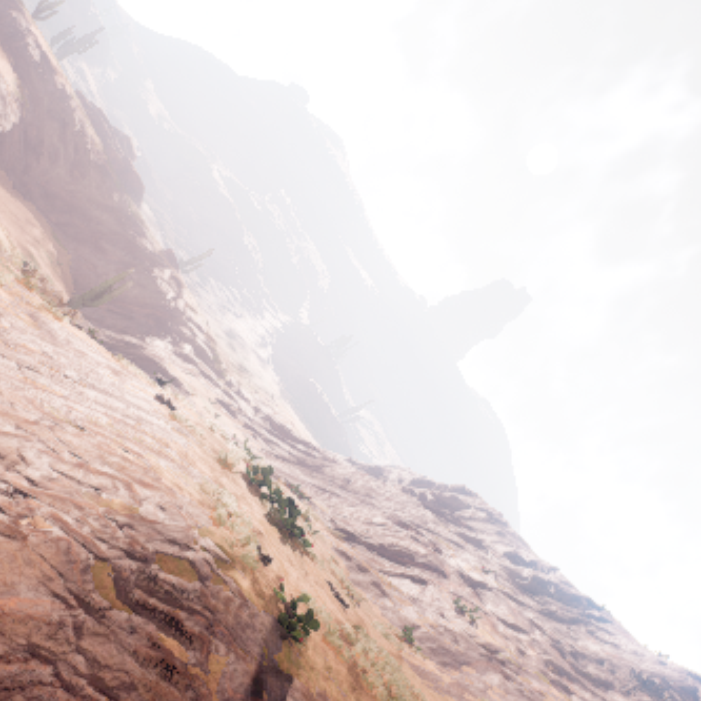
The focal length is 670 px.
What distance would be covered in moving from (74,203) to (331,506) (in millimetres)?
38383

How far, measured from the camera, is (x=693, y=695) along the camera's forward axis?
33094 mm

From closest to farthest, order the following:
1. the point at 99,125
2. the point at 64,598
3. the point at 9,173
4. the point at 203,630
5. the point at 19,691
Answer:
the point at 19,691, the point at 64,598, the point at 203,630, the point at 9,173, the point at 99,125

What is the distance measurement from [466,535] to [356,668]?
4039 cm

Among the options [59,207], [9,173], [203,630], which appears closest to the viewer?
[203,630]

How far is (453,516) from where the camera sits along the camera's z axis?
51.6 metres

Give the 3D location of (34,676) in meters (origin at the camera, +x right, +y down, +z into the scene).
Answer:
(-2.44, 2.52, 4.75)

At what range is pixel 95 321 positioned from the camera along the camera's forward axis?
1882 inches

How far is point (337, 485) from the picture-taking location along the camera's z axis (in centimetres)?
4636

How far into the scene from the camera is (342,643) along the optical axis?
29.6ft

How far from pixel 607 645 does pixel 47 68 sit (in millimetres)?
60072

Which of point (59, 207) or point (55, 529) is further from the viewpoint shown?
point (59, 207)

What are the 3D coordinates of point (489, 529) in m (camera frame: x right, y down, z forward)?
(10.64, 14.23, 52.47)

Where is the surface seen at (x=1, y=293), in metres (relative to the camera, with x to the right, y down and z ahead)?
(-7.07, -1.10, 13.18)

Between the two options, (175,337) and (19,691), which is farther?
(175,337)

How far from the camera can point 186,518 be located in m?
7.67

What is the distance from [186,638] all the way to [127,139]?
2741 inches

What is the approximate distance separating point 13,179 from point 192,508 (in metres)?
52.0

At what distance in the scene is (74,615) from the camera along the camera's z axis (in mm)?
5432

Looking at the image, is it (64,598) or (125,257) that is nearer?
(64,598)

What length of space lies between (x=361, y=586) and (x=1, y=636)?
55.7 feet

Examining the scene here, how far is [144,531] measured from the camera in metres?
6.92

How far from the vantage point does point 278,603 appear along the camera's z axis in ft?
26.8
